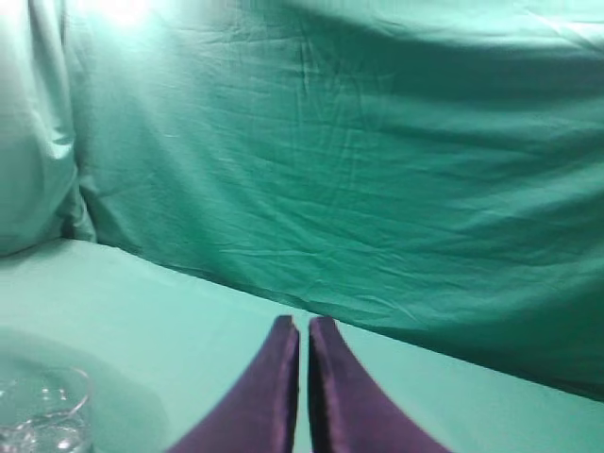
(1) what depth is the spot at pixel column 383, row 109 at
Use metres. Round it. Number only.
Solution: 0.54
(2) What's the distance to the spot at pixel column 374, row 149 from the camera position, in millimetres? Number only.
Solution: 560
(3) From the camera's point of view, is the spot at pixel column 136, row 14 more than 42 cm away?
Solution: Yes
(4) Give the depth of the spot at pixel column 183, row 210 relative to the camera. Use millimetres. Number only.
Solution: 710
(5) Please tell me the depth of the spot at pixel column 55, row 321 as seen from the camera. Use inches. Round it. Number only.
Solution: 24
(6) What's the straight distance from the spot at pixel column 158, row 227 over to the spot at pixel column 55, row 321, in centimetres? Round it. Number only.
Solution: 21
